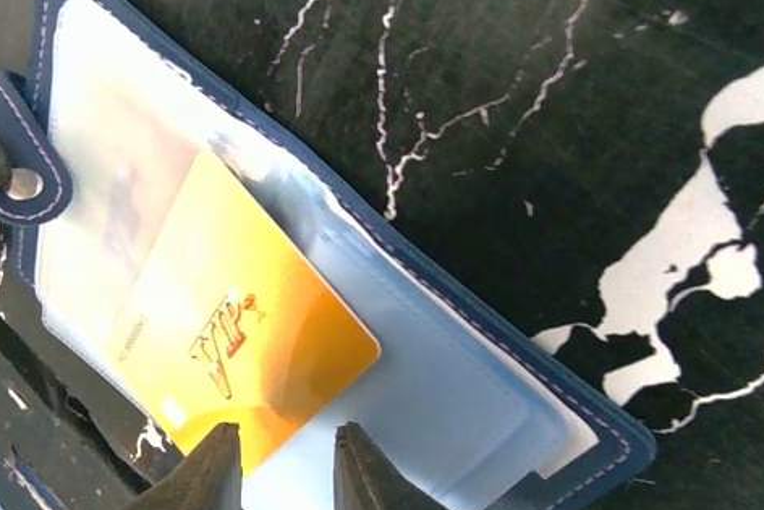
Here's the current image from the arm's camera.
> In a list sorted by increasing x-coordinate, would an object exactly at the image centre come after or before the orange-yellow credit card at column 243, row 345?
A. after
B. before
A
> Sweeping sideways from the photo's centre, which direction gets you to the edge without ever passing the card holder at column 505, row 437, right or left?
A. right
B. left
B
